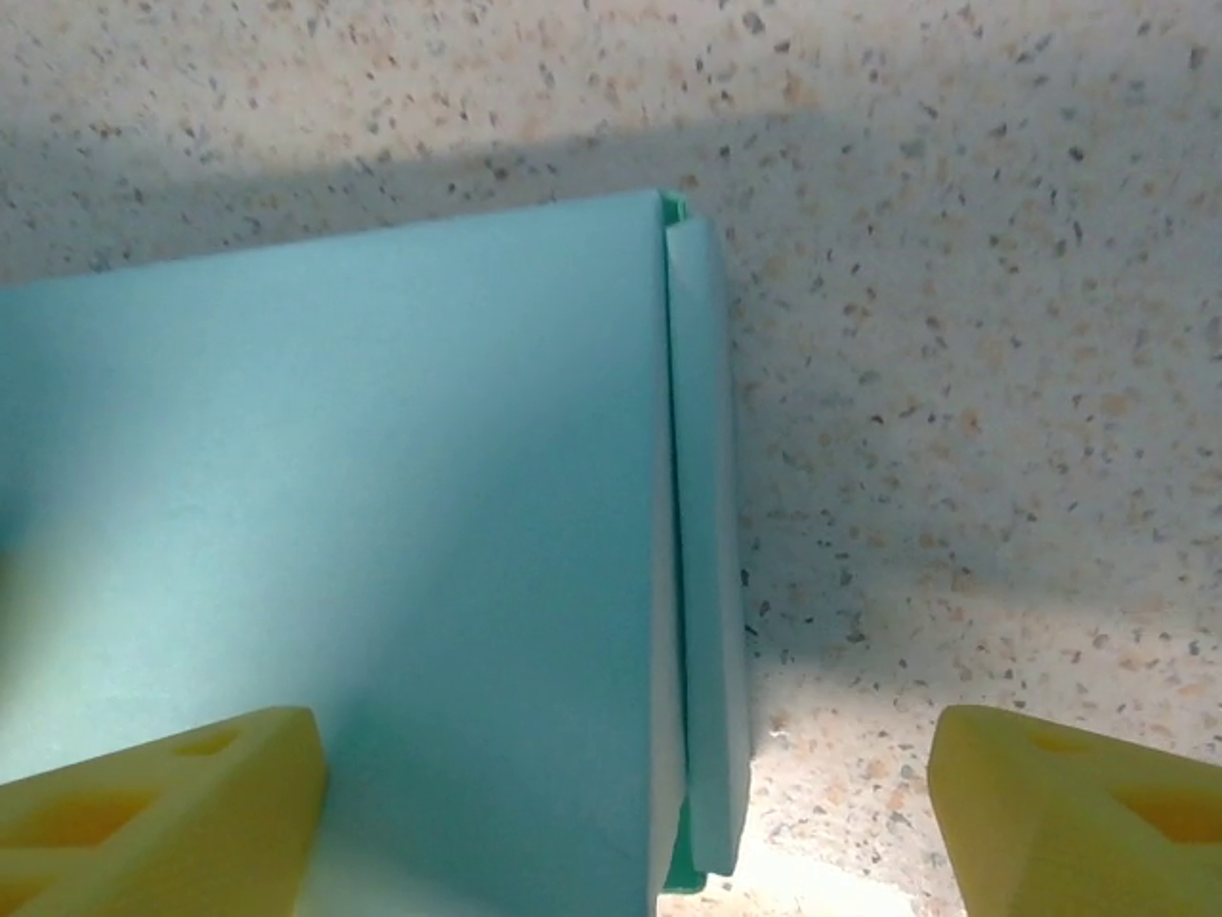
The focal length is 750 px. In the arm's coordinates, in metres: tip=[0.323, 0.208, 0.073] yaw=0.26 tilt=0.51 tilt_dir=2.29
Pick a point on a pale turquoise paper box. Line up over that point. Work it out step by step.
Pale turquoise paper box: at (396, 482)
Where the gripper would land: (624, 743)
Error right in the picture ≈ -0.033 m
Error up in the picture ≈ 0.033 m
Picture right, in the arm's axes = (cos(yaw), sin(yaw)) = (cos(0.26), sin(0.26)) = (0.966, 0.257)
Picture up, in the arm's axes = (-sin(yaw), cos(yaw)) = (-0.257, 0.966)
Move = error right × picture right + error up × picture up = -0.033 × (0.966, 0.257) + 0.033 × (-0.257, 0.966) = (-0.040, 0.023) m
Target = tip + move = (0.323, 0.208) + (-0.040, 0.023) = (0.283, 0.231) m
Length of the move = √((-0.040)² + 0.023²) = 0.046 m
Lined up before moving (within 0.02 m)? 0.046 ≥ 0.02, so no
